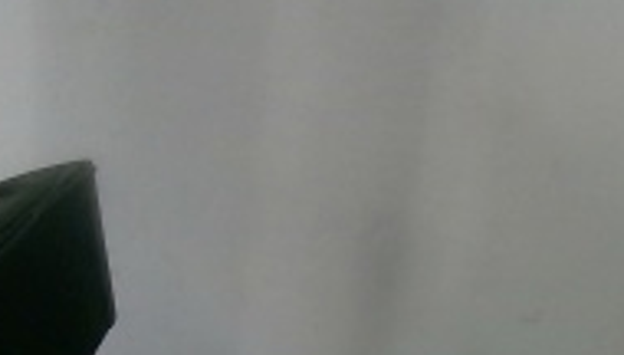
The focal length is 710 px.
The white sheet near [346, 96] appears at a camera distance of 23.5 centimetres.
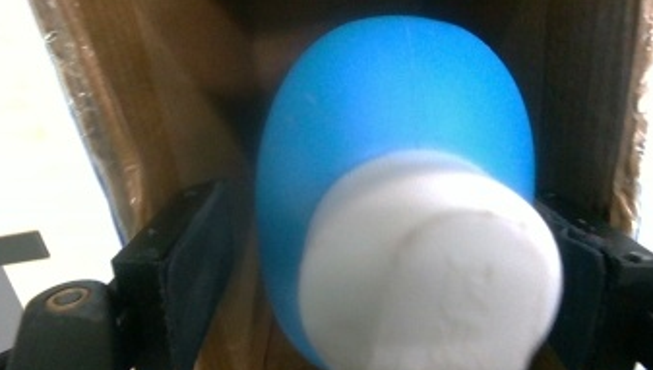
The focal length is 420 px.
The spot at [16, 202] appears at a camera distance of 27.8 centimetres.
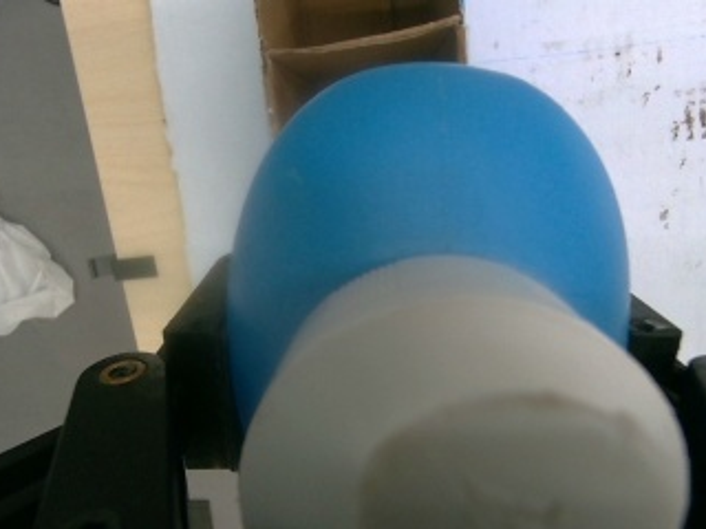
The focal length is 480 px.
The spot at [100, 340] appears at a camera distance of 121.9 centimetres.
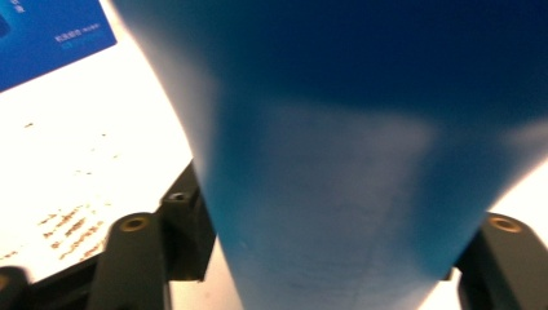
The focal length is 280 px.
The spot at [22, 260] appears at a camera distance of 16.5 centimetres.
